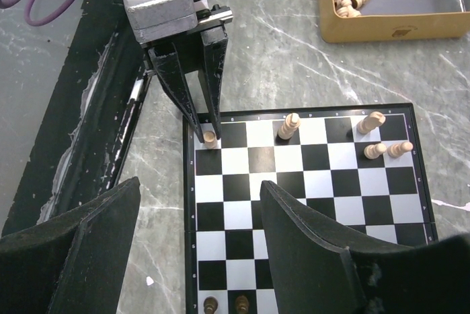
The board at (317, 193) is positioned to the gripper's right.
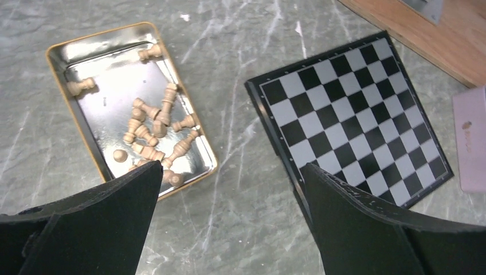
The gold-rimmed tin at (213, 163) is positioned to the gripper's left.
